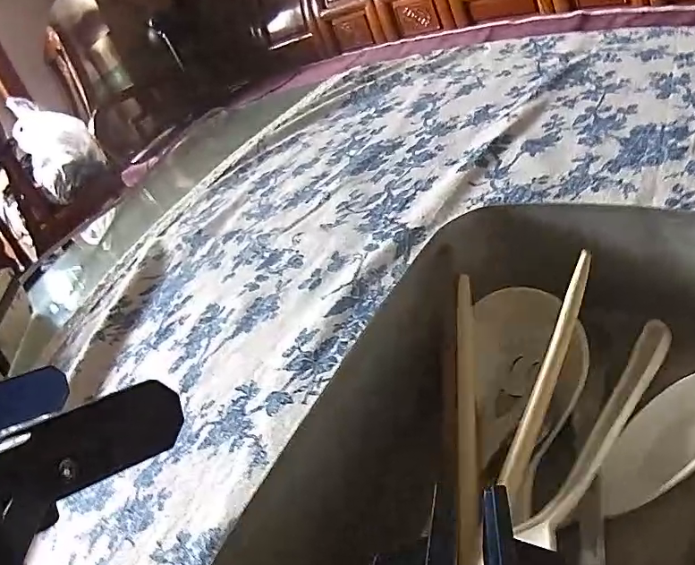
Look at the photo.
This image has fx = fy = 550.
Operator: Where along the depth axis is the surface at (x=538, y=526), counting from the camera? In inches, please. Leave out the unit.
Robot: 5.0
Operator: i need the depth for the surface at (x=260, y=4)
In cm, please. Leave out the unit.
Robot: 166.9
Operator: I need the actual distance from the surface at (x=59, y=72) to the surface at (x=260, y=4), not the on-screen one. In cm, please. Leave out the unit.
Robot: 79.3
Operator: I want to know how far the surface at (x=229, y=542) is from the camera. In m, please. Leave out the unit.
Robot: 0.142
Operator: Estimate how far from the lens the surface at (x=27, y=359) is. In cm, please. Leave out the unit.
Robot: 51.3
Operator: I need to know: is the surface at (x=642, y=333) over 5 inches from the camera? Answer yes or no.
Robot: Yes.
